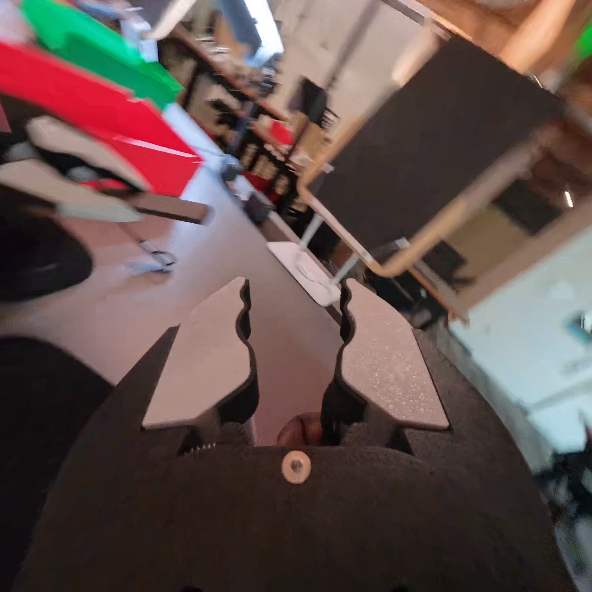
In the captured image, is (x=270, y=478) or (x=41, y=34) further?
(x=41, y=34)

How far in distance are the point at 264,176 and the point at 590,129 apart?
3.999 metres

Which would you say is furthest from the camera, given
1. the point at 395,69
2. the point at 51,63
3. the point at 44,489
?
the point at 395,69

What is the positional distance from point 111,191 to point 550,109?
0.739 meters

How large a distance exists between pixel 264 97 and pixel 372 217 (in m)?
3.201

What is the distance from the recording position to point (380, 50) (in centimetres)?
407.0

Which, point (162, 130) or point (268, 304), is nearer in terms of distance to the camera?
point (268, 304)

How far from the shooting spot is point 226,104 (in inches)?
107.05

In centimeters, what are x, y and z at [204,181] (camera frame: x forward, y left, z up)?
(69.5, 25.6, 31.9)

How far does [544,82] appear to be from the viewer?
2.804 meters

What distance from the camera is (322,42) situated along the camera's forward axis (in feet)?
14.603

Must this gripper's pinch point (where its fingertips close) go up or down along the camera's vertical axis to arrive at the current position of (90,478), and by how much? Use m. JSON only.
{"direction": "down", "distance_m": 0.046}

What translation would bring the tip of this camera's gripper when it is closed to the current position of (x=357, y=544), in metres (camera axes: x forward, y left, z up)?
(-0.104, -0.010, -0.049)

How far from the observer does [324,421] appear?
34.6cm

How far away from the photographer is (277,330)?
455mm

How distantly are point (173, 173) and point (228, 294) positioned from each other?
502mm

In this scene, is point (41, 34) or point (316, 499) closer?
point (316, 499)

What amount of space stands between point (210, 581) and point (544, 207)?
688.2 cm

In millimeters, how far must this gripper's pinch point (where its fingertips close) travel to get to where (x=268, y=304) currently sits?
352

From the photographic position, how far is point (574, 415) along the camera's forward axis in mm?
3630

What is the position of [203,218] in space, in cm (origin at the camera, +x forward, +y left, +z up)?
(22.0, 8.2, 6.9)

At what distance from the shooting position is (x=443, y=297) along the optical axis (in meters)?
1.609

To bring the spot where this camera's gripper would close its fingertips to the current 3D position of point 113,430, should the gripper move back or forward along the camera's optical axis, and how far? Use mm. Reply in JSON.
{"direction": "back", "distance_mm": 85}

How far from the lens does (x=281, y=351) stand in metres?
0.423

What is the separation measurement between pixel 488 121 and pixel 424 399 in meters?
0.671

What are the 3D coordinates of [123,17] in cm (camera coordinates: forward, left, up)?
(84.4, 58.6, 94.7)

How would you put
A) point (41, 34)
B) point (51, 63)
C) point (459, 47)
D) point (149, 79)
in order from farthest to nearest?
point (149, 79) > point (41, 34) > point (459, 47) > point (51, 63)
